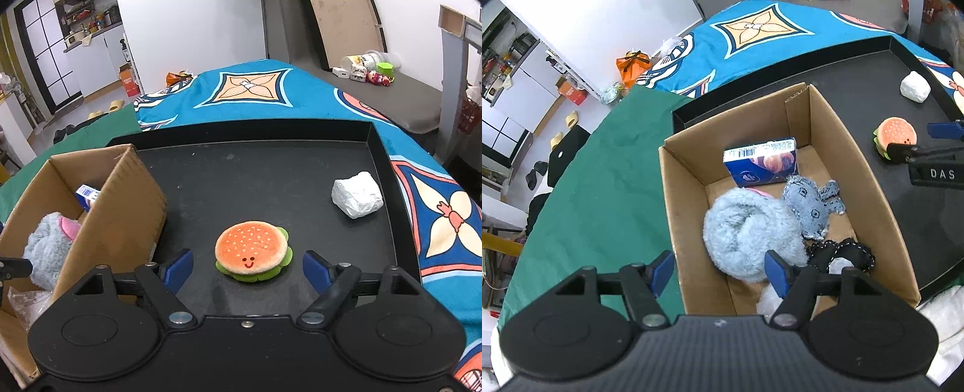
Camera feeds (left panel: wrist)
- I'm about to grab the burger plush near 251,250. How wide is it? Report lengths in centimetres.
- about 6.4 centimetres
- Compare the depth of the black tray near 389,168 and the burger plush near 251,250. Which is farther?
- the black tray
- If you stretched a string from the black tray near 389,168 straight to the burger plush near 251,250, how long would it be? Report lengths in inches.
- about 6.7 inches
